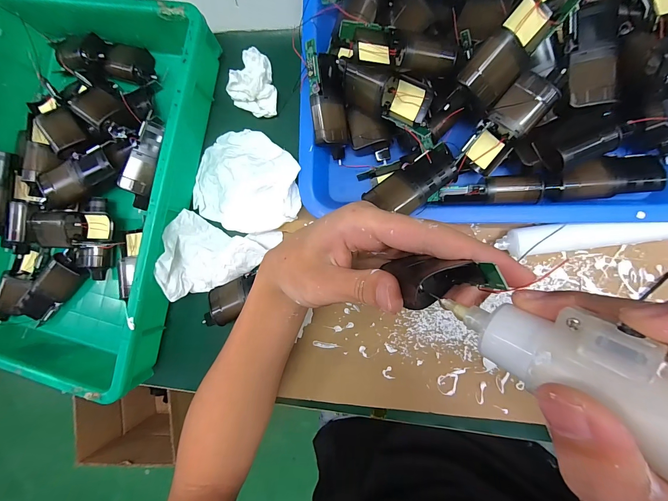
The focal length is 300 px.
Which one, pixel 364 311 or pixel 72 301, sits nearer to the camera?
pixel 364 311

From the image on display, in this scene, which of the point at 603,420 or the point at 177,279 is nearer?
the point at 603,420

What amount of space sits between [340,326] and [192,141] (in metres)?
0.242

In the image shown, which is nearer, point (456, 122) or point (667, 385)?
point (667, 385)

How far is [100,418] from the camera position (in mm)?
947

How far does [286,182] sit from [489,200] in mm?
179

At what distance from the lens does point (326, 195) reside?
0.305 metres

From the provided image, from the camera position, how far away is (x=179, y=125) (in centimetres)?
27.9

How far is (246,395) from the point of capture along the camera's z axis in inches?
10.14

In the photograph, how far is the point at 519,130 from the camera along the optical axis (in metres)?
0.239

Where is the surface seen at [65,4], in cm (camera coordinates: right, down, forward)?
(-26.9, -24.6, 30.2)

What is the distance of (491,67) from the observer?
22.1 cm

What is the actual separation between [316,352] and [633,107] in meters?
0.341

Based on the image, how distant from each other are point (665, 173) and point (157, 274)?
442 millimetres

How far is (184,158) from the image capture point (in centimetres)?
30.1

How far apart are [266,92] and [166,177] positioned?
0.436ft

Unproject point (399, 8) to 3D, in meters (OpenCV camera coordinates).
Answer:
(0.056, -0.206, 0.257)

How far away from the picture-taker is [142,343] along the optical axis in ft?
0.941

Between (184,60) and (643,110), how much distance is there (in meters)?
0.382

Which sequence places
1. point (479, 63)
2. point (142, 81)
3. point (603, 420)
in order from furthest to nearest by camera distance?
point (142, 81)
point (479, 63)
point (603, 420)

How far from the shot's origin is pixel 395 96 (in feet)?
0.849

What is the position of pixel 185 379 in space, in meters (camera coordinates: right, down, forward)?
(-0.173, 0.149, 0.350)

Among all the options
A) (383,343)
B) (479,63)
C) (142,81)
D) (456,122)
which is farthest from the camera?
(142,81)
